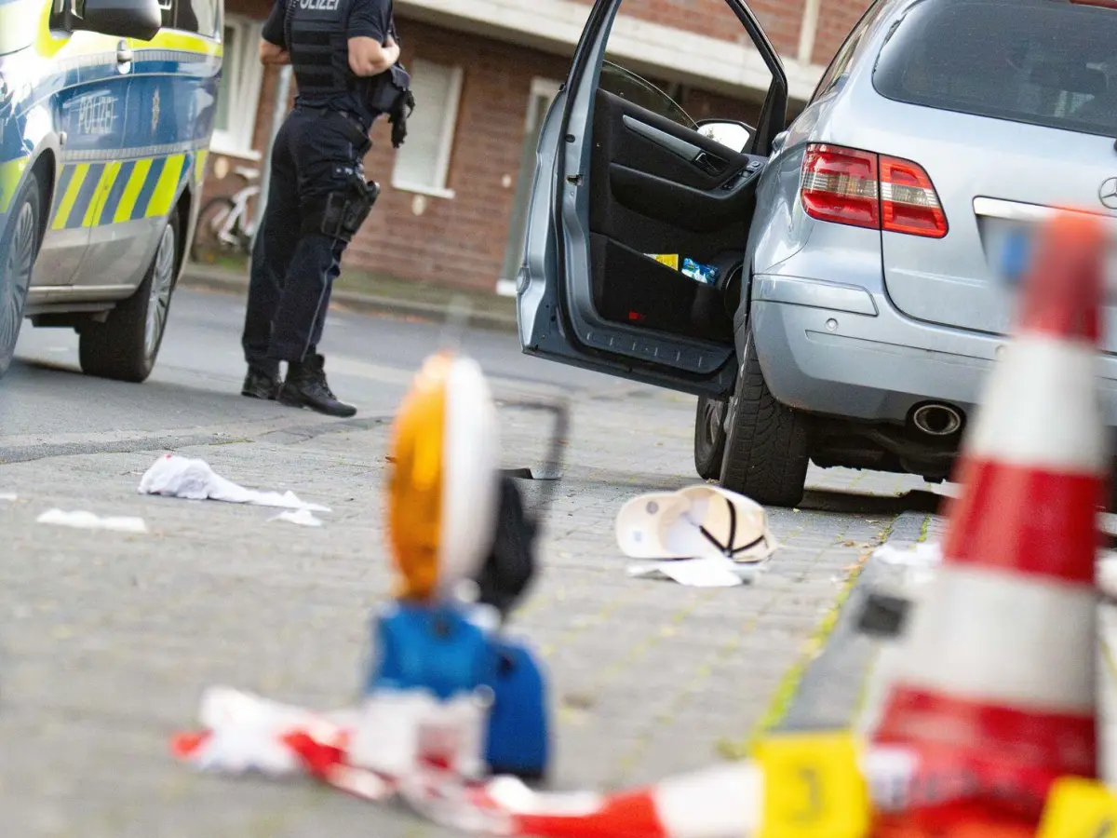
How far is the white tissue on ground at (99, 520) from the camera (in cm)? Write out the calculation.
Edge pixels: (37, 517), (147, 526)
True size ≈ 25.0 cm
Size in pixels = √((147 − 37)² + (526 − 517)²) = 110 px
Focal length ≈ 4320 px
Distance = focal length × true size ÷ size in pixels = 4320 × 25.0 ÷ 110 = 981.8 cm
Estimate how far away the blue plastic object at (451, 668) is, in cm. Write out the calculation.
Edge pixels: (373, 620), (551, 733)
True size ≈ 26.4 cm
Size in pixels = √((551 − 373)² + (733 − 620)²) = 211 px
Distance = focal length × true size ÷ size in pixels = 4320 × 26.4 ÷ 211 = 540.5 cm
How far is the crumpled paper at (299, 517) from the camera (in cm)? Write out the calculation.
Edge pixels: (271, 518), (321, 525)
True size ≈ 12.8 cm
Size in pixels = √((321 − 271)² + (525 − 518)²) = 50 px
Distance = focal length × true size ÷ size in pixels = 4320 × 12.8 ÷ 50 = 1105.9 cm
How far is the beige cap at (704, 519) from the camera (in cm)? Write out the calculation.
Edge pixels: (614, 524), (770, 530)
True size ≈ 37.1 cm
Size in pixels = √((770 − 614)² + (530 − 524)²) = 156 px
Distance = focal length × true size ÷ size in pixels = 4320 × 37.1 ÷ 156 = 1027.4 cm
